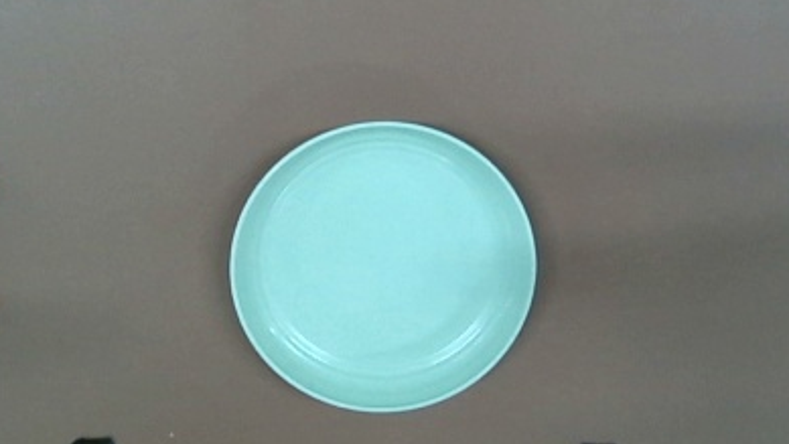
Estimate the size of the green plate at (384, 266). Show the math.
Physical size ≈ 20.0 cm
Opposite edges: (230, 267), (536, 267)
Size in pixels = 536 - 230 = 306 px
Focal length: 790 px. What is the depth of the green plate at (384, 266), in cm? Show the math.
Distance = focal length × physical size / size in pixels = 790 × 20.0 / 306 = 51.6 cm
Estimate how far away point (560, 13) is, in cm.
50.4
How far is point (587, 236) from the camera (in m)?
0.537
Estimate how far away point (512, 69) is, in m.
0.510
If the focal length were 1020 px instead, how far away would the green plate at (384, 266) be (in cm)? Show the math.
Distance = focal length × physical size / size in pixels = 1020 × 20.0 / 306 = 66.7 cm
